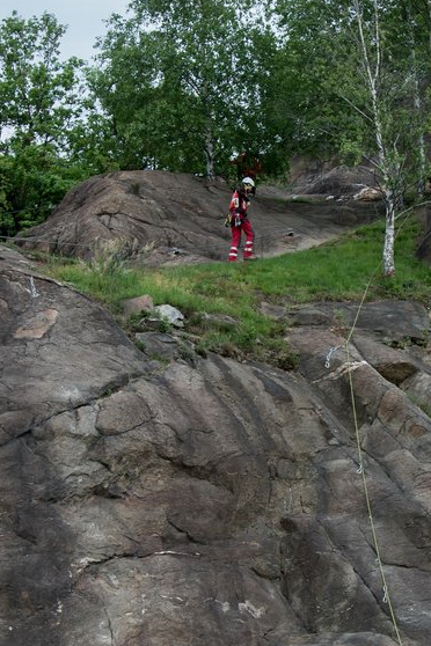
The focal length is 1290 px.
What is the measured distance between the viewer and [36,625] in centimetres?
2319

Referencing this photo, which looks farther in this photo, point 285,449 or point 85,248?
point 85,248

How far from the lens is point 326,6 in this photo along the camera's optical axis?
141ft

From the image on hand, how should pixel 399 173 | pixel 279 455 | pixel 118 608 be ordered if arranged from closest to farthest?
1. pixel 118 608
2. pixel 279 455
3. pixel 399 173

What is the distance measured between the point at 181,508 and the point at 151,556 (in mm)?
1446

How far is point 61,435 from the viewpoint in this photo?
84.7 feet

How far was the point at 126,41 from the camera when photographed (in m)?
47.8

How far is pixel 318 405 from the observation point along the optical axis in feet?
97.5

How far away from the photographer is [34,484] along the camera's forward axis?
25.0m

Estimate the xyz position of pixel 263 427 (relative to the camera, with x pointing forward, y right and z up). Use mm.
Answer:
(28435, 1064, -2324)

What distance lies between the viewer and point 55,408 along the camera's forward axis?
26.2 m

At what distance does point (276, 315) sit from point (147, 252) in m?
7.52

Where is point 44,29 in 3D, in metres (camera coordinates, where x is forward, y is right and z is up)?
(60.11, -7.77, 13.41)

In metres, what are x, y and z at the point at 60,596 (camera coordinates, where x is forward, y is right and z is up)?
(23.63, -2.82, -5.01)

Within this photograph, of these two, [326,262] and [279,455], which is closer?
[279,455]

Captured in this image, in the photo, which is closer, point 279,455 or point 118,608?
point 118,608

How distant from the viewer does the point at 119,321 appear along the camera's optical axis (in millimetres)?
29877

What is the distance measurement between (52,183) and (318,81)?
15.2m

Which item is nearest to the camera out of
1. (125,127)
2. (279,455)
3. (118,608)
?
(118,608)

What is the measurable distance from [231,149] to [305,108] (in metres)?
3.31

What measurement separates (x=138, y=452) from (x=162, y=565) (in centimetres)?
253

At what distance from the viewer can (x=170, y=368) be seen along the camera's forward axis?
28.4 m

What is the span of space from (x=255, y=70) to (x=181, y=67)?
8.76ft
